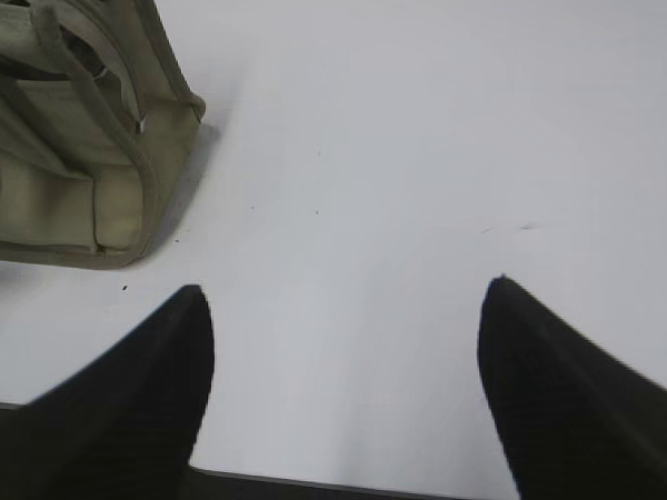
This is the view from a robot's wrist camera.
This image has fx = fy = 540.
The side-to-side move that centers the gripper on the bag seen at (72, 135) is 15.4 cm to the left.
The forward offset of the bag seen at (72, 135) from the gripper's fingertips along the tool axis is 21.1 cm.
